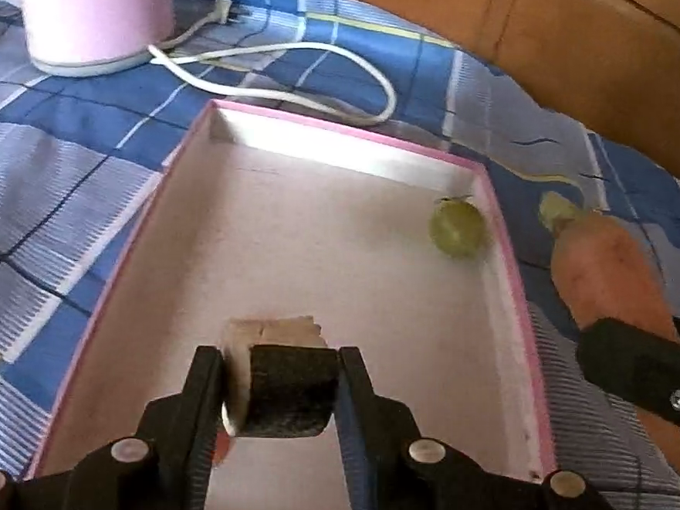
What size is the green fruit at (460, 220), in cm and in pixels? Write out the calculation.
Physical span ≈ 3.7 cm
Edge pixels: (460, 196), (460, 260)
Apparent span = 260 - 196 = 64 px
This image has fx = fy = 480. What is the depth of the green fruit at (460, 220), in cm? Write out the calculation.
Distance = focal length · physical span / apparent span = 480 · 3.7 / 64 = 27.8 cm
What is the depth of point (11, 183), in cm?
26.5
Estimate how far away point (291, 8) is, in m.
0.476
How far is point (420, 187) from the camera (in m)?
0.311
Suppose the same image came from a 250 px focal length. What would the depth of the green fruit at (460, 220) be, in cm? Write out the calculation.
Distance = focal length · physical span / apparent span = 250 · 3.7 / 64 = 14.5 cm
